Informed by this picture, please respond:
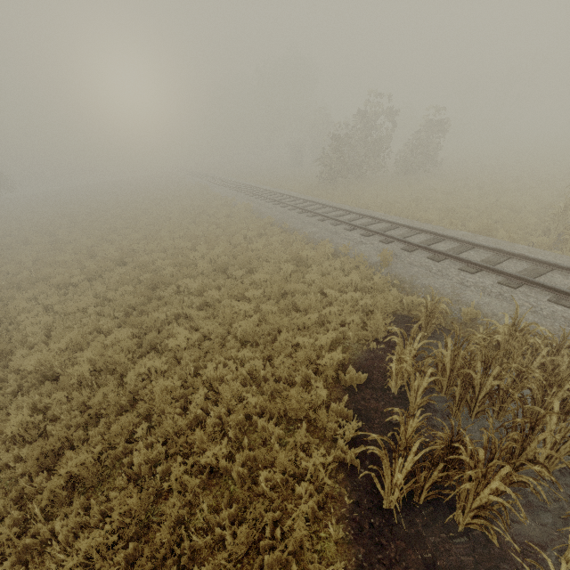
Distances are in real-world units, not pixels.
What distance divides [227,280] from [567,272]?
424 inches

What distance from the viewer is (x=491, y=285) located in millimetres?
8383

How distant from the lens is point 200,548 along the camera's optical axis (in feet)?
13.7

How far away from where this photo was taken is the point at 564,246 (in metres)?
10.4

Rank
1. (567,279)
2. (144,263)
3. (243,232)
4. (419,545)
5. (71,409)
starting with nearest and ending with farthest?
(419,545) < (71,409) < (567,279) < (144,263) < (243,232)

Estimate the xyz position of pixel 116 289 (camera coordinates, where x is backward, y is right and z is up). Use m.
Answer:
(-11.79, -6.98, -0.20)

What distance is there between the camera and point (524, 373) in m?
5.10

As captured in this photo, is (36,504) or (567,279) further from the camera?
(567,279)

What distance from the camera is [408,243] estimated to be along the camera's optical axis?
37.9 feet

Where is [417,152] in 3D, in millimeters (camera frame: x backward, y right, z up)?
(-26984, 12522, 12522)

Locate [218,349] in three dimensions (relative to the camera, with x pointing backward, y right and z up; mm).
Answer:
(-7484, -1742, -1696)

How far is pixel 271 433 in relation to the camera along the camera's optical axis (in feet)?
18.2

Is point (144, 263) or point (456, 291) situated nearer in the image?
point (456, 291)

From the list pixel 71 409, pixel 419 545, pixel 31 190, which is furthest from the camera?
pixel 31 190

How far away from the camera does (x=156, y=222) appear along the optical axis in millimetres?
21625

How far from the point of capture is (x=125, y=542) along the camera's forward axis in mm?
4164

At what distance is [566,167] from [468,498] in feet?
96.8

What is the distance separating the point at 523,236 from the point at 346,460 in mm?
12828

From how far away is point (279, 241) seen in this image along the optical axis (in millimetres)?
14812

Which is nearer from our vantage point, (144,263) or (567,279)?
(567,279)

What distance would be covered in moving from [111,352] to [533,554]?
9.24 meters
